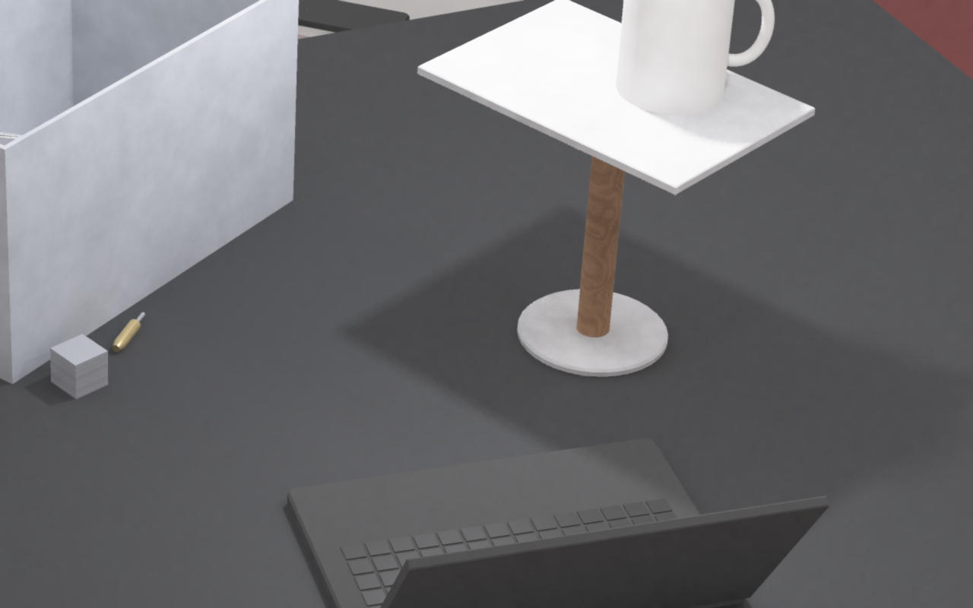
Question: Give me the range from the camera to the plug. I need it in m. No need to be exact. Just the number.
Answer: 2.5

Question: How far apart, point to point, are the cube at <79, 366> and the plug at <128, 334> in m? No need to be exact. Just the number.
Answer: 0.1

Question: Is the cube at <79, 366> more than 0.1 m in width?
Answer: no

